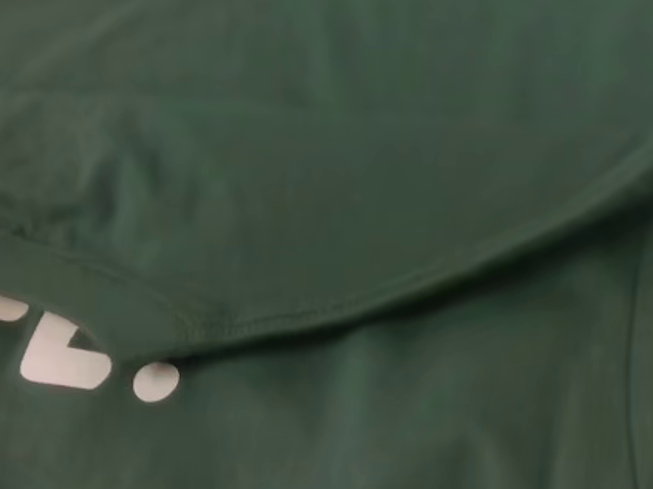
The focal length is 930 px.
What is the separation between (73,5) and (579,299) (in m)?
0.261

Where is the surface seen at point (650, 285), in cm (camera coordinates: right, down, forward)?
(9.5, 1.2, 27.1)

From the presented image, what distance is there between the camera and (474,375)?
0.851 ft

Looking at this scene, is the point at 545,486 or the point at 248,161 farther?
the point at 248,161

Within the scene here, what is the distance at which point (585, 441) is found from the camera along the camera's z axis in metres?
0.242

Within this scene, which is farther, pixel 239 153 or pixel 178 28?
pixel 178 28

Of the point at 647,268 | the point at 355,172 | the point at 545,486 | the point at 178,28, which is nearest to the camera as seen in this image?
the point at 545,486

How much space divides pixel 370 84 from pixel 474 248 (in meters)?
0.089

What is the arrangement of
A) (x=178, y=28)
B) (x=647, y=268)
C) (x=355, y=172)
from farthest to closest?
1. (x=178, y=28)
2. (x=355, y=172)
3. (x=647, y=268)

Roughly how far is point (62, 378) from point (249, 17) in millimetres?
171

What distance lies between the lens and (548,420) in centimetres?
24.8

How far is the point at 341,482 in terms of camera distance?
247 mm

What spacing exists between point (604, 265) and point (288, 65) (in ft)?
0.491

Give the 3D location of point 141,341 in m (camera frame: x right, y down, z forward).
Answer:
(-0.057, 0.030, 0.292)

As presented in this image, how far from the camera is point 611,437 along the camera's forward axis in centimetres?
24.1

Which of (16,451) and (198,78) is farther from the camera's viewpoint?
(198,78)

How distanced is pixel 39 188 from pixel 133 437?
0.362 feet

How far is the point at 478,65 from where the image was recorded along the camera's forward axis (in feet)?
1.126

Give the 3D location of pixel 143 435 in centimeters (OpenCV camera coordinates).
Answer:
(-5.2, 5.5, 27.3)

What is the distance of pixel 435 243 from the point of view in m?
0.294

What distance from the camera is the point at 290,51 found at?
14.51 inches

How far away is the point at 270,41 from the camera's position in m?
0.375

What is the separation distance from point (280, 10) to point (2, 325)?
0.549ft
